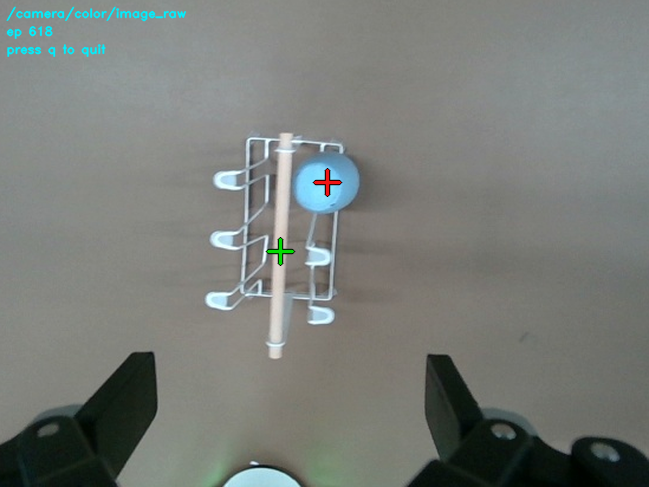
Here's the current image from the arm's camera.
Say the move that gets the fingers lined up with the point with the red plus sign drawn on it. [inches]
0.7 in to the right; 2.4 in up
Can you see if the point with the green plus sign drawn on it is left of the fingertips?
yes
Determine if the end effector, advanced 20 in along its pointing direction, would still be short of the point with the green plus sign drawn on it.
no
